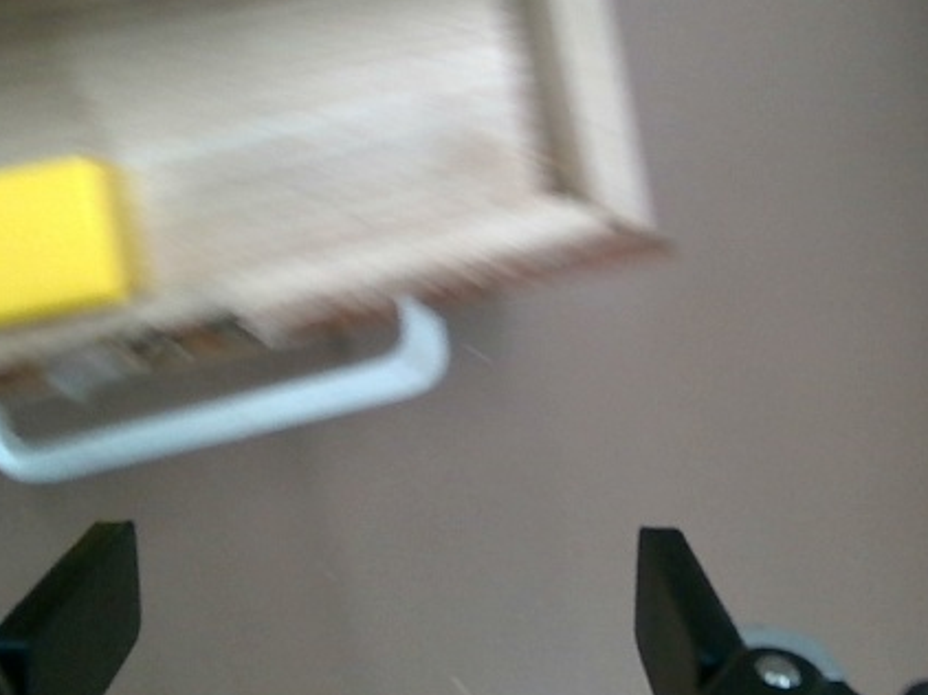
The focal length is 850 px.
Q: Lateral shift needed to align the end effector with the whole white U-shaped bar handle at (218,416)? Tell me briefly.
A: Looks like 0.074m left.
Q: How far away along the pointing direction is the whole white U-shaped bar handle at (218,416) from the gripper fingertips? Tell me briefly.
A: Close to 0.148m.
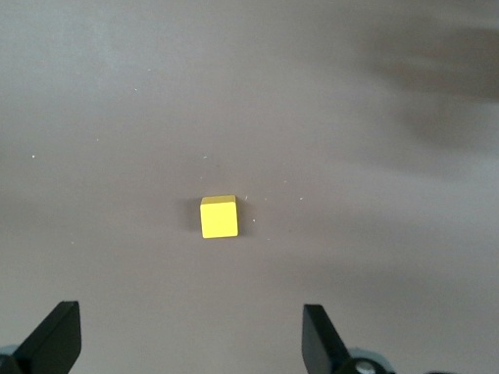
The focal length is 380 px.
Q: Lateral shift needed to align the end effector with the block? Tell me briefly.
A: Looks like 0.013m right.
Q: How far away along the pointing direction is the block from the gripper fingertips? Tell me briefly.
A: Close to 0.360m.
